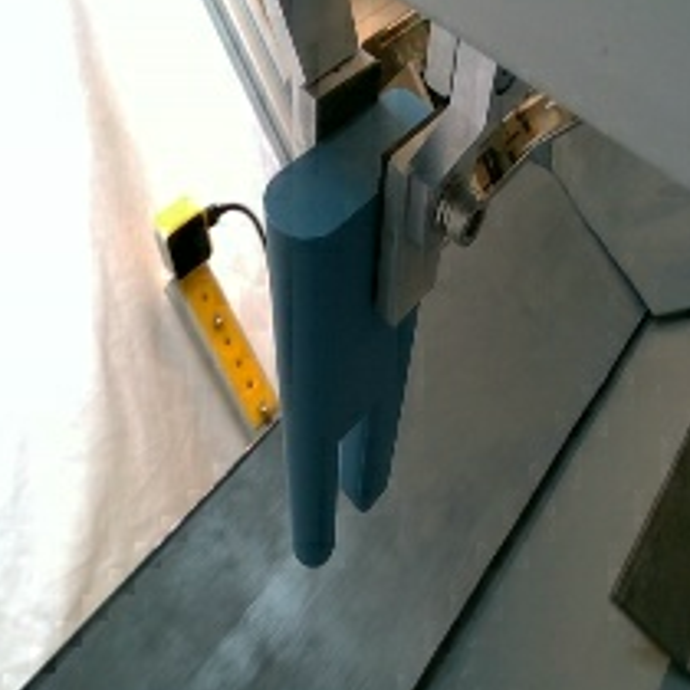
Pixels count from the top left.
How far from the yellow tape measure at x=228, y=320 is the spot at pixel x=632, y=182? 44.3 cm
Guess how far the spot at pixel x=622, y=386 is from the lens. 47.4 cm
For the log: distance between the spot at pixel x=678, y=586 and the spot at pixel x=363, y=576? 20.5 cm
How far into the scene is the yellow tape measure at x=228, y=320, counting from the camera? 51.5 cm
Taking depth into account, what's the distance between the spot at pixel x=422, y=524 and the spot at pixel x=622, y=386? 21.8 cm
camera to the spot at pixel x=632, y=182 distance pls 55.9 cm
Guess how far the spot at pixel x=57, y=681 is from the lens. 36.1 cm
